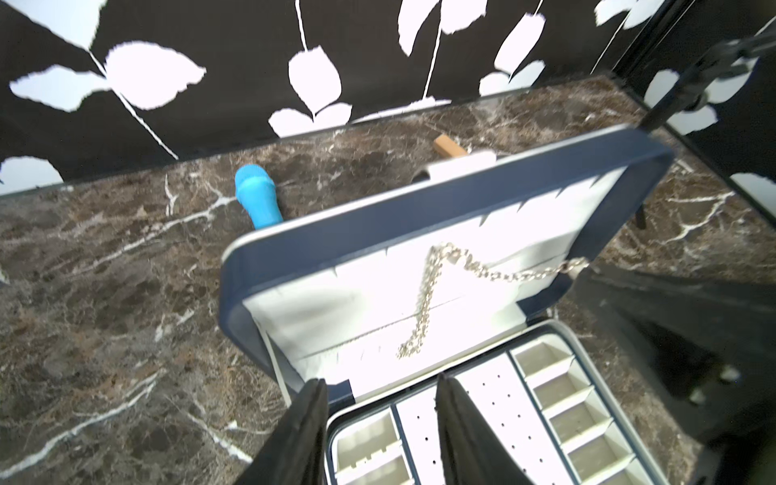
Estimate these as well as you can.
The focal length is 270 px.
Locate the blue microphone relative to the gripper fingertips. Express the answer as x, y, z in cm on the camera axes x right, y down, z forward. -> -15.9, -10.9, 24.7
How far is the lid from the fingertips along the camera's axes (x right, y down, z forward)? Express x, y, z in cm as the signed offset from the fingertips to it. -> -1.8, -1.2, 6.7
